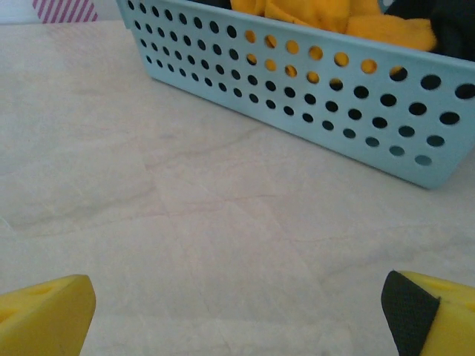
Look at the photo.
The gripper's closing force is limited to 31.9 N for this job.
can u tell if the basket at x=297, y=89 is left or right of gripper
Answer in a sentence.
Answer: In the photo, the basket at x=297, y=89 is found to the right of the gripper.
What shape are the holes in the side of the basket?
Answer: The holes are round.
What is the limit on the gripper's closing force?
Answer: The closing force is limited to 31.9 N.
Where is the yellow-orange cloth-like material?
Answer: It is inside the plastic basket.
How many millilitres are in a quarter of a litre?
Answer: 250 millilitres
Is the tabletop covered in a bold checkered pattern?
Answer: No, the tabletop is pale with faint marble-like streaks.
